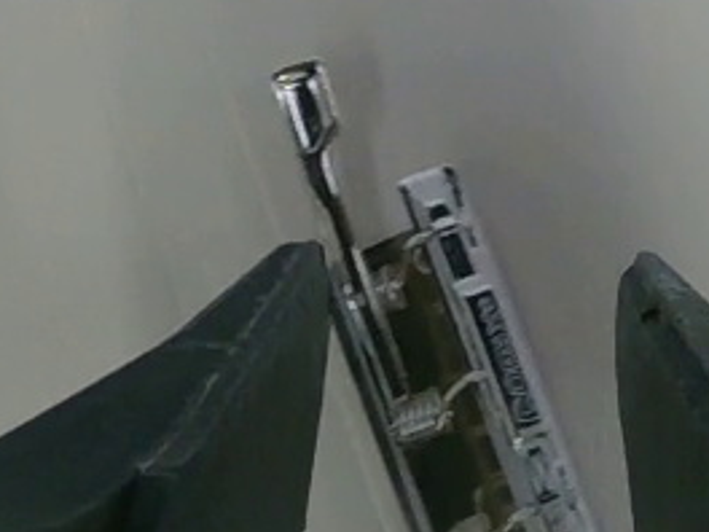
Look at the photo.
Operator: If I'm looking through this camera, how far away is the thin lever at 302,111 (centimetres)? A rough figure will do.
Robot: 21
Operator: closer one? pixel 41,463 / pixel 551,347
Robot: pixel 41,463
Operator: Along the viewing direction, how far away is pixel 100,401 (centimetres)? A rough figure will do.
Robot: 10
Operator: i need the depth for pixel 283,468
Measure in centimetres. A rough figure will do.
Robot: 13
Operator: Let me know the depth of pixel 420,385. Measure in centimetres. A rough figure will do.
Robot: 22
